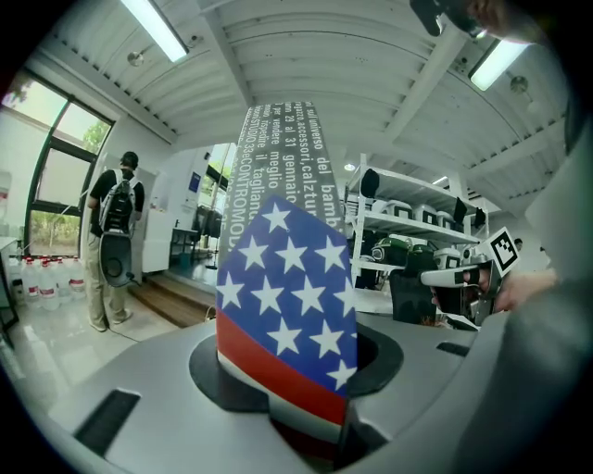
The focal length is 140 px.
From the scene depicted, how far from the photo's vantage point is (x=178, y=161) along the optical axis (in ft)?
7.484

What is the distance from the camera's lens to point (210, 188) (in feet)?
12.933

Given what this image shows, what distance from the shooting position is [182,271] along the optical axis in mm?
2127

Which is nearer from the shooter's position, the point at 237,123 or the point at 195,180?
the point at 237,123

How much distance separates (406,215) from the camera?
1192 mm

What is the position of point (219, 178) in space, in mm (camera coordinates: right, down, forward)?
(-2557, -2059, 4168)

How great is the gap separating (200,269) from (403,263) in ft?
10.833

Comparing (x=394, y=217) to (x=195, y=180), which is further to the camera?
(x=195, y=180)

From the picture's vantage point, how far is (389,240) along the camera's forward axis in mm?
1150

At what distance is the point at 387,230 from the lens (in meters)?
1.612

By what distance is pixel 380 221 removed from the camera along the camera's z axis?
119.4cm

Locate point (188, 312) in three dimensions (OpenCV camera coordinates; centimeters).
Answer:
(-128.0, 88.4, 133.1)

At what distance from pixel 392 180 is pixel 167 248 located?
345.7 cm

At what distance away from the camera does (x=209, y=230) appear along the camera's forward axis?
3.408 metres

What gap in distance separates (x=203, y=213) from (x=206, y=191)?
0.969 meters

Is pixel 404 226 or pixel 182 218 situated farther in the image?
pixel 182 218

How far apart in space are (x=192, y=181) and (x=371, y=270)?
4179 millimetres
